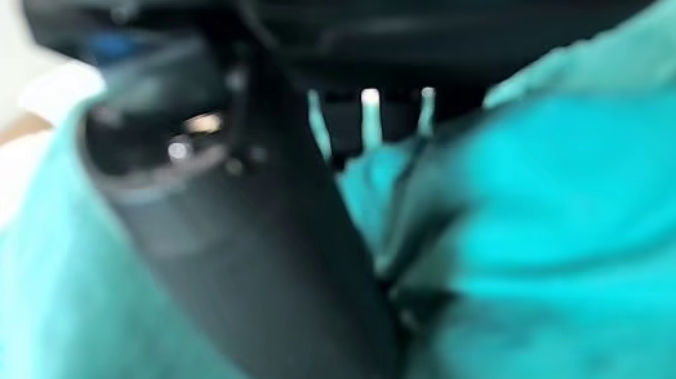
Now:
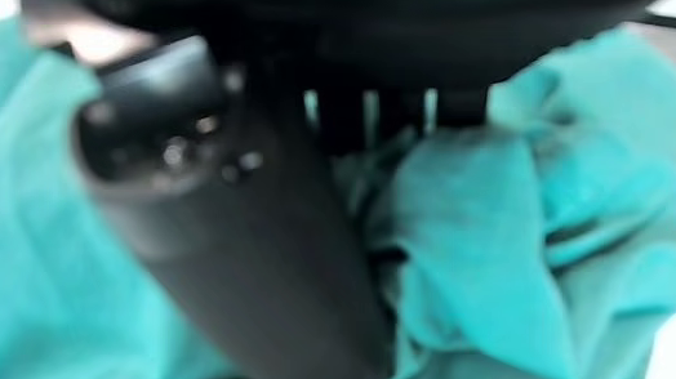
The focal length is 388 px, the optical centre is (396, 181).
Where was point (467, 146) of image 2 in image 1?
moved
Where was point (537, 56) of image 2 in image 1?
on the gripper
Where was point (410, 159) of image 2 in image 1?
moved
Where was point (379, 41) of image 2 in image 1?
on the gripper
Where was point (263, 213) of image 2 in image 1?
on the gripper
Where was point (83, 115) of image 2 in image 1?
on the gripper
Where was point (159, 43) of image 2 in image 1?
on the gripper
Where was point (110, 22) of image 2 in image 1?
moved
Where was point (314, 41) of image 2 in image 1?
on the gripper
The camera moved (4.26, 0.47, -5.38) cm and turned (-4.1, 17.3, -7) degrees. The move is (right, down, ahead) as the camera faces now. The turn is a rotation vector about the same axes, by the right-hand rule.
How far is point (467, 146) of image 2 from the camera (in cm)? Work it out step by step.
In image 1: it moved, so can't triangulate
Depth ≈ 10.2 cm
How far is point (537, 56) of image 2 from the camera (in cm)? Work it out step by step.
In image 1: it moves with the camera, so can't triangulate
Depth ≈ 7.0 cm
